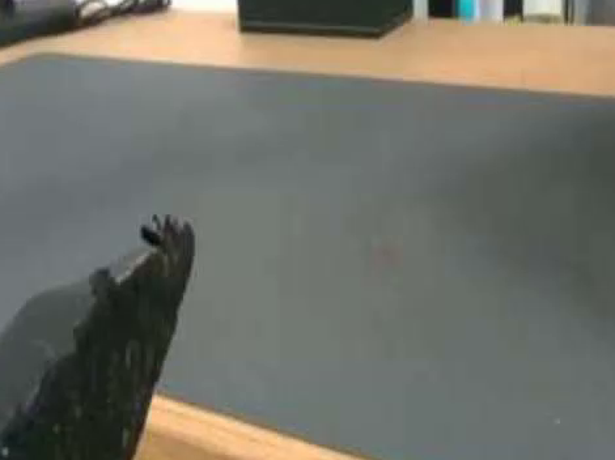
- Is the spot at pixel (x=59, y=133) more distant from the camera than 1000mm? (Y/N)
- N
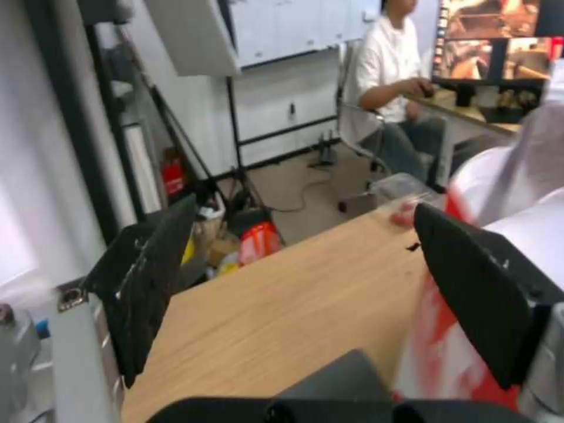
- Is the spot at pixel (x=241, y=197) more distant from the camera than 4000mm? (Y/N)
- N
